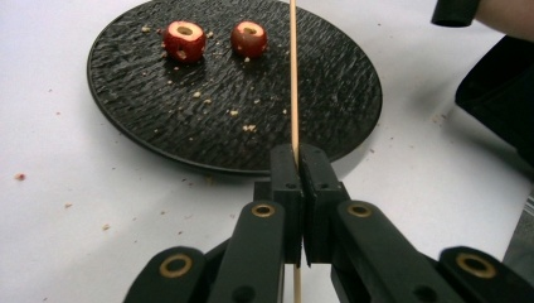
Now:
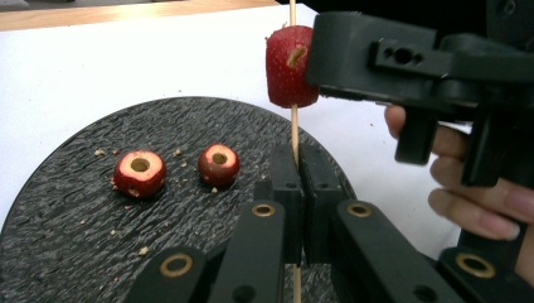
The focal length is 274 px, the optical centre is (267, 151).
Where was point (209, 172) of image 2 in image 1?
[242, 42]
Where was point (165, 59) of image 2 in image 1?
out of view
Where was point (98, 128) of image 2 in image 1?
[140, 11]
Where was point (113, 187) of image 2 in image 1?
[163, 53]
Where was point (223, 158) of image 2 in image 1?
[253, 30]
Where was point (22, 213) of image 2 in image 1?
[97, 61]
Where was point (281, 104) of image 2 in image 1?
out of view
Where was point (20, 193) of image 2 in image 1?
[92, 48]
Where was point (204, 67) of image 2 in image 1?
out of view
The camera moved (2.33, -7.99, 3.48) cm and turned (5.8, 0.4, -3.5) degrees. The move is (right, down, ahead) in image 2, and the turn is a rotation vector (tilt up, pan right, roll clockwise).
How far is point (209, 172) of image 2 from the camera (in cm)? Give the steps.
Same point in image 1: (242, 42)
Lens distortion: small
Corrected for the turn = (242, 42) rotated by (-5.8, -0.4, 3.5) degrees = (247, 72)
Disparity in y = 72 - 172 = -100 px
Pixels from centre = 72 - 151 = -79 px
Depth = (focal length * move down - pixels from centre * move ahead) / disparity = (274 * (-7.99) - (-79) * 3.48) / (-100) = (-2189.26 - (-274.92)) / (-100) = -1914.34 / (-100) = 19.1 cm
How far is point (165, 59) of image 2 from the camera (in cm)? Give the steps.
Same point in image 1: out of view, so can't triangulate
Depth by eye ~ 30.7 cm
